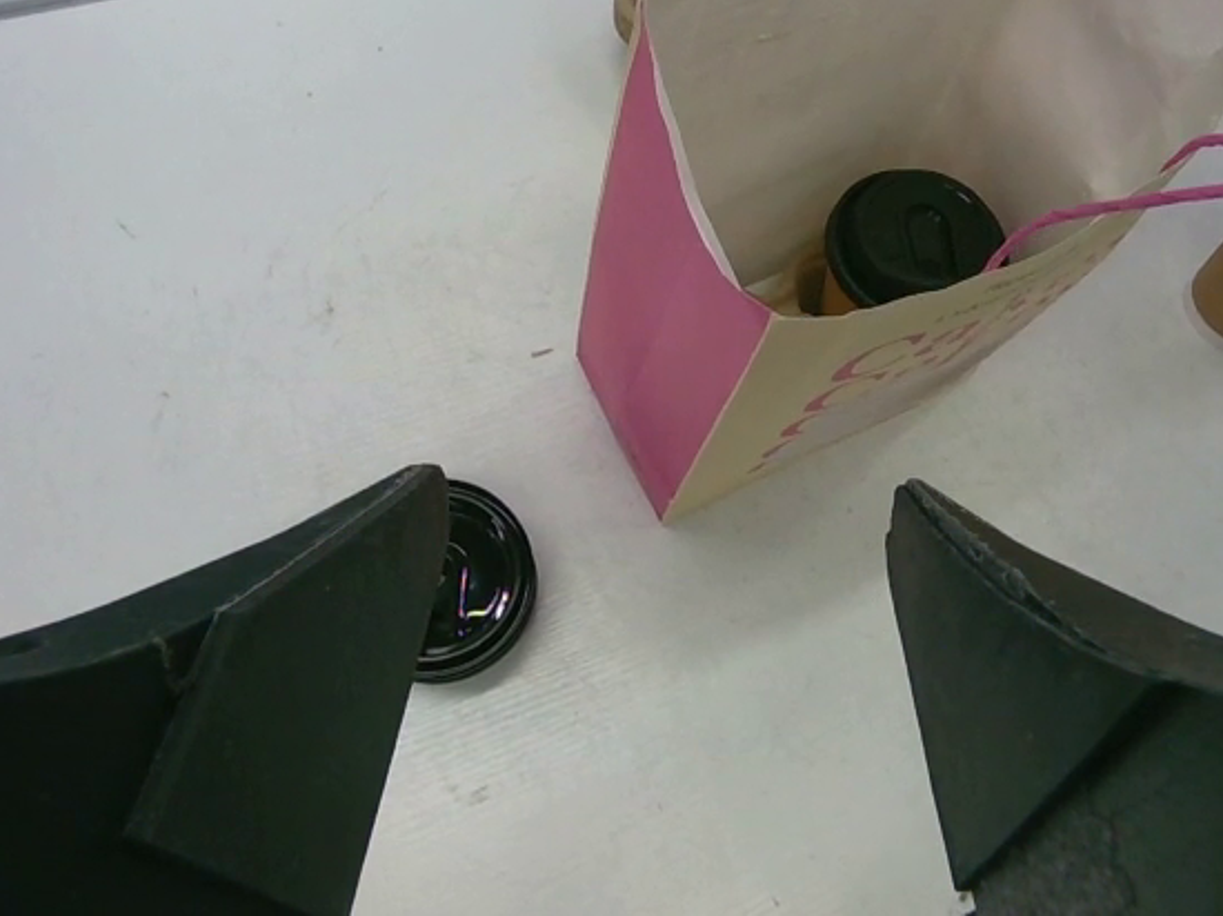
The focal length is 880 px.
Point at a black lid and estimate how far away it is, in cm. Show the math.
Location: (908, 232)
Opposite edges: (825, 253), (989, 210)
Span in pixels = sqrt((989 - 825)^2 + (253 - 210)^2) = 170 px
Real span ≈ 8.2 cm
Depth = focal length * real span / span in pixels = 880 * 8.2 / 170 = 42.4 cm
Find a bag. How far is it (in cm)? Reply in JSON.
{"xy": [1021, 36], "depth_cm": 37.7}
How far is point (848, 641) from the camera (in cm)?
44.8
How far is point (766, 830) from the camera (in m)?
0.407
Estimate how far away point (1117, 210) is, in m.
0.257
